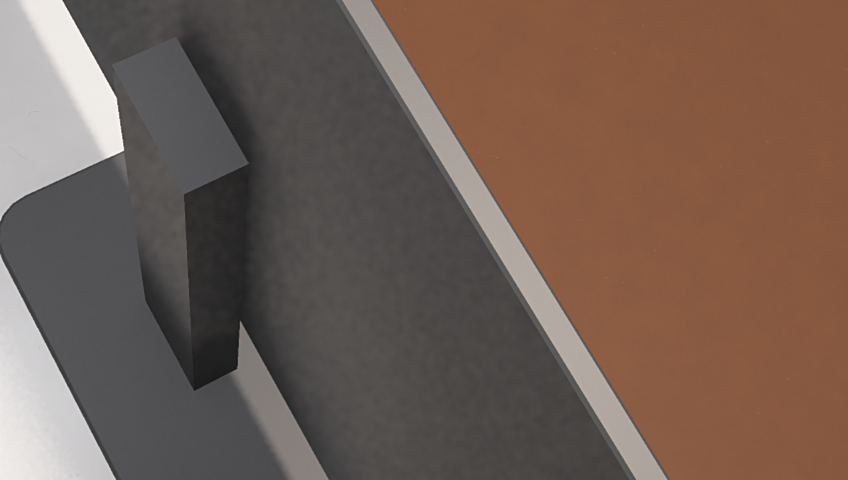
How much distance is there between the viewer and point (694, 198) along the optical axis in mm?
1865

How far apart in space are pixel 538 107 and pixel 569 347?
5.161ft

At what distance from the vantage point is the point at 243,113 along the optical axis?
48.8 centimetres

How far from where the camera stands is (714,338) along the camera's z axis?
1803mm

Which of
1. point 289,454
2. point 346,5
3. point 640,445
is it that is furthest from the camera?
point 289,454

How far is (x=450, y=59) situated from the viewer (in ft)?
6.19

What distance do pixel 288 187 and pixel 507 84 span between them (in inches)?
56.21

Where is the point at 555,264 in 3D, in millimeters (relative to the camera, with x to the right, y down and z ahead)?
(162, 30, 1809)

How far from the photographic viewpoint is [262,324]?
0.64 meters

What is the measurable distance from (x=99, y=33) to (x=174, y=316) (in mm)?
136

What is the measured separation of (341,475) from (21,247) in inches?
9.44

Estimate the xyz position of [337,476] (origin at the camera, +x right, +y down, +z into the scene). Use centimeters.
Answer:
(-3.8, 10.4, 64.5)

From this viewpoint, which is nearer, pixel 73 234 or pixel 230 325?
pixel 230 325

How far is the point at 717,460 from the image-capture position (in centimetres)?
174.9

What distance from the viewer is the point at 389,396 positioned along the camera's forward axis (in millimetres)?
485

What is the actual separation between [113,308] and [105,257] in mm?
29

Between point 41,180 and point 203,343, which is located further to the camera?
point 41,180

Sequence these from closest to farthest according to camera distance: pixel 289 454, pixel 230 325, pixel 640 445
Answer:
pixel 640 445 → pixel 230 325 → pixel 289 454

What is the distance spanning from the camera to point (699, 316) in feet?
5.94

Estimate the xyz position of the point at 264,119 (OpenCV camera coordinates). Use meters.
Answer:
(-0.051, -0.038, 0.465)

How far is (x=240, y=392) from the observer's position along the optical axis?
756 mm

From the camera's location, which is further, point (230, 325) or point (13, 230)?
point (13, 230)

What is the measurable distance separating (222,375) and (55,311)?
9.3cm
